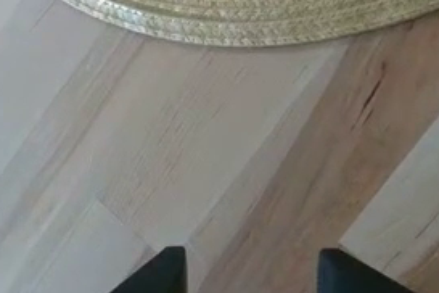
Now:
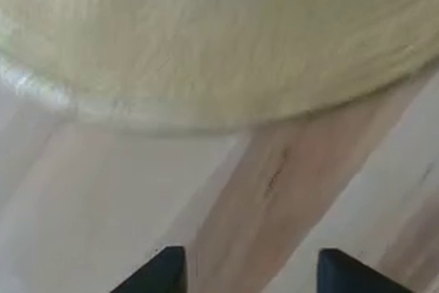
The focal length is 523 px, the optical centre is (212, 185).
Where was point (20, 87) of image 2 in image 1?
[97, 11]
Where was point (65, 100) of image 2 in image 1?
[143, 22]
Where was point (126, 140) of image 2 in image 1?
[209, 60]
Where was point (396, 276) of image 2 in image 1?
out of view
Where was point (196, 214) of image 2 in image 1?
[287, 134]
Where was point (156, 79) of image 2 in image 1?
out of view
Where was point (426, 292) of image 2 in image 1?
out of view
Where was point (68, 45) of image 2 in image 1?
out of view
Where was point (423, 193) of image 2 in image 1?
out of view
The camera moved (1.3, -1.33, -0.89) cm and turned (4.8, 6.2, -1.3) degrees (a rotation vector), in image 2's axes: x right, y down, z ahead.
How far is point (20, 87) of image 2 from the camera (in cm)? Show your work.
Same point in image 1: (97, 11)
Lens distortion: small
Without the rotation = (97, 11) rotated by (-4.8, -6.2, 1.3) degrees = (43, 51)
Parallax in y = 51 - 87 = -36 px
Pixels from centre = 51 - 185 = -134 px
Depth = (focal length * move down - pixels from centre * move ahead) / parallax = (523 * (-1.33) - (-134) * (-0.89)) / (-36) = (-695.59 - 119.26) / (-36) = -814.85 / (-36) = 22.6 cm
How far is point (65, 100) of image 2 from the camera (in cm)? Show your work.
Same point in image 1: (143, 22)
Lens distortion: small
Without the rotation = (143, 22) rotated by (-4.8, -6.2, 1.3) degrees = (90, 64)
Parallax in y = 64 - 100 = -36 px
Pixels from centre = 64 - 185 = -121 px
Depth = (focal length * move down - pixels from centre * move ahead) / parallax = (523 * (-1.33) - (-121) * (-0.89)) / (-36) = (-695.59 - 107.69) / (-36) = -803.28 / (-36) = 22.3 cm
